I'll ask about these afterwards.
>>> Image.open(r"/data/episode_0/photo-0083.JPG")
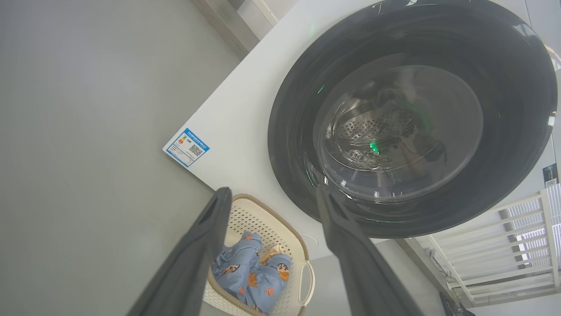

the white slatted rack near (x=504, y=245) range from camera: 60.7 inches
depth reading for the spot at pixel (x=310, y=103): 14.8 inches
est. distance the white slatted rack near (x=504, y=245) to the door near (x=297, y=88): 85.9 inches
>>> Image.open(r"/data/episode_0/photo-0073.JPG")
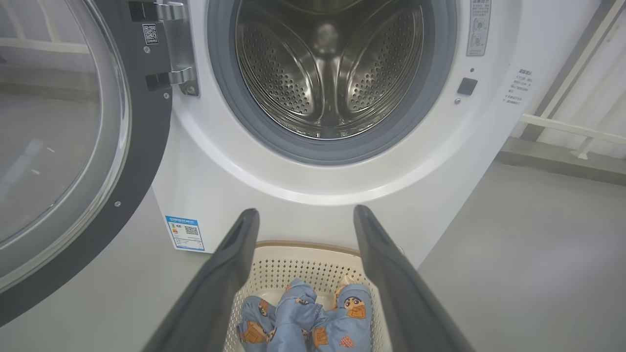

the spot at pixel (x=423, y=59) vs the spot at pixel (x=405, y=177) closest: The spot at pixel (x=423, y=59)
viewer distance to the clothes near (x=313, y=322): 16.7 inches
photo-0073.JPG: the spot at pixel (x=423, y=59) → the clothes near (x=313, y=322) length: 17.9 inches
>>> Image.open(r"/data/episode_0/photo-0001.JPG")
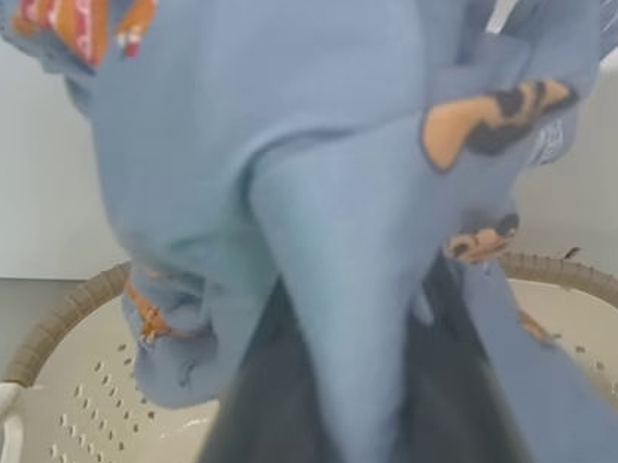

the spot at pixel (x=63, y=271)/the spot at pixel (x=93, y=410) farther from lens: The spot at pixel (x=63, y=271)
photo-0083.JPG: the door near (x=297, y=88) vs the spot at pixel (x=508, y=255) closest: The door near (x=297, y=88)
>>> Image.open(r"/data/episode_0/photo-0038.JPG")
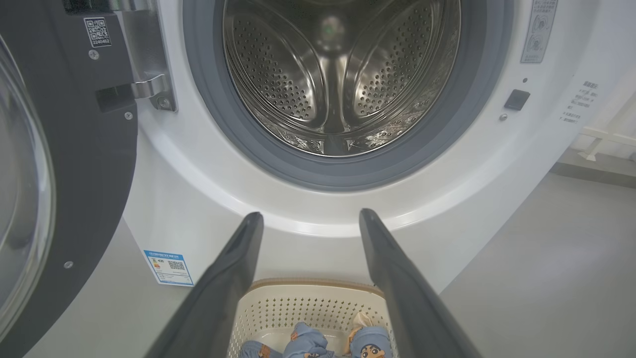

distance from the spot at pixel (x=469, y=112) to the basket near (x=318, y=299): 14.5 inches
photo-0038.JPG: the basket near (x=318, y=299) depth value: 16.9 inches
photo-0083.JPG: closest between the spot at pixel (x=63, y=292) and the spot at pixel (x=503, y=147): The spot at pixel (x=63, y=292)
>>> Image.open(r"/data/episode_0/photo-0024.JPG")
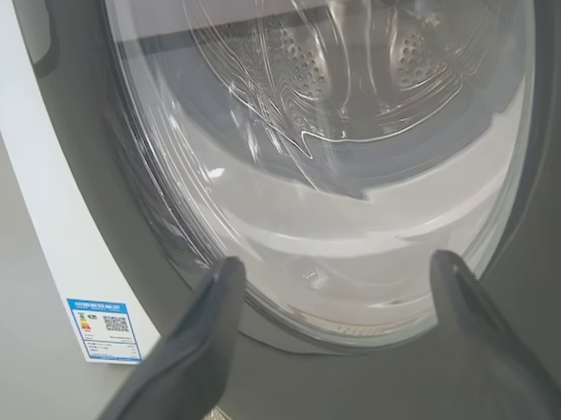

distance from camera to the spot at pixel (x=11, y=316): 28.1 inches
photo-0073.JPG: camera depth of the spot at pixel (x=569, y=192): 41.6 inches
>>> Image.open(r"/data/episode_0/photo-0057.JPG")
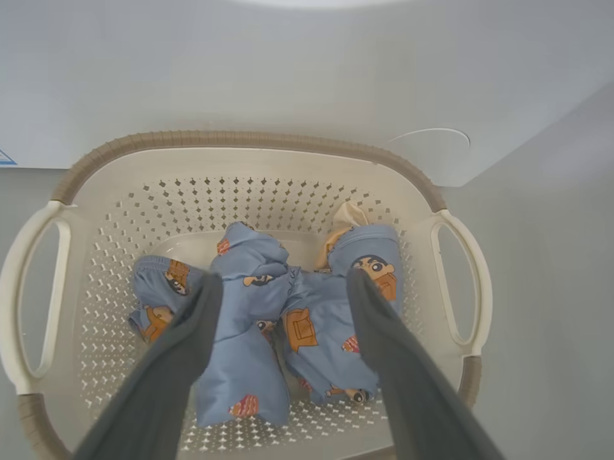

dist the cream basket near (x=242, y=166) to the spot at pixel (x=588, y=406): 19.3 inches
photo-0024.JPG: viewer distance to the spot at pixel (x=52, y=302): 28.8 inches
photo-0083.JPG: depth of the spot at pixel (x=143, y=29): 27.5 inches
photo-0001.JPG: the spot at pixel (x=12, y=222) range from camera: 14.3 inches
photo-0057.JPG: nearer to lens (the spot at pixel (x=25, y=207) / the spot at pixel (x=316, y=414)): The spot at pixel (x=316, y=414)
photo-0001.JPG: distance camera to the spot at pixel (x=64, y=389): 12.7 inches
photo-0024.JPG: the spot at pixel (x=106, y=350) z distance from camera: 23.9 inches
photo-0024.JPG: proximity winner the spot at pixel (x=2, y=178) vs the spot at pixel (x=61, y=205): The spot at pixel (x=61, y=205)
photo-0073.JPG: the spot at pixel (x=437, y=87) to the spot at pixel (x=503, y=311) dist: 22.6 inches
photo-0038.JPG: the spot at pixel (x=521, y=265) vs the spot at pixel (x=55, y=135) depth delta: 20.3 inches
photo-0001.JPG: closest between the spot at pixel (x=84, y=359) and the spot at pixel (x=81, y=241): The spot at pixel (x=84, y=359)
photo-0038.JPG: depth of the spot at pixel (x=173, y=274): 17.5 inches
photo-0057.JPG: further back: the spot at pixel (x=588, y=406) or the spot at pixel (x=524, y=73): The spot at pixel (x=588, y=406)
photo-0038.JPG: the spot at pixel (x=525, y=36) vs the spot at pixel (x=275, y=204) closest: The spot at pixel (x=525, y=36)
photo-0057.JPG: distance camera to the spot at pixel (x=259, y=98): 9.1 inches
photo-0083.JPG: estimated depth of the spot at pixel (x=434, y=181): 18.0 inches
